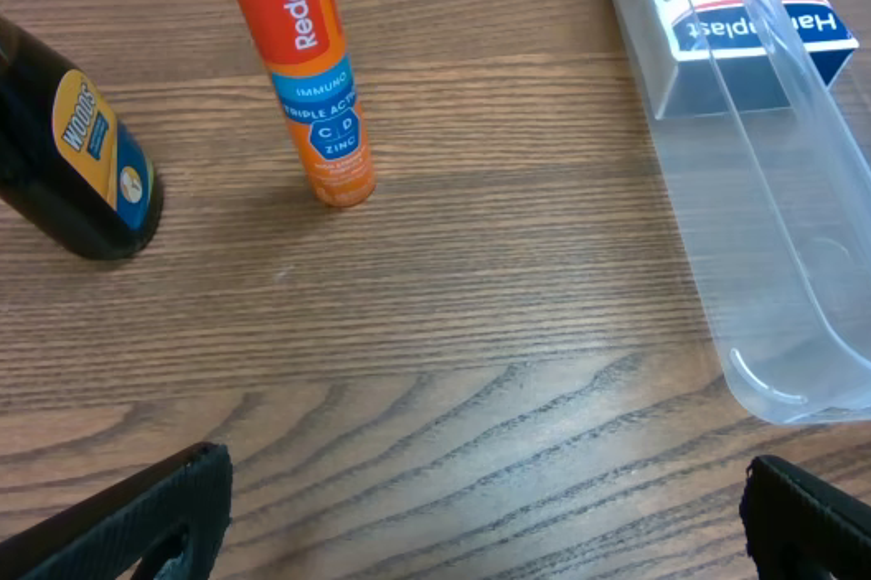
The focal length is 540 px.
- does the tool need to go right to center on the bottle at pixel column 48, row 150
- nope
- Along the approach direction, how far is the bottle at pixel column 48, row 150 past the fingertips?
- 9.4 centimetres
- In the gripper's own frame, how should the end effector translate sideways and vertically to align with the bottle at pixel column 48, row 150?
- left 13.5 centimetres, then up 3.8 centimetres
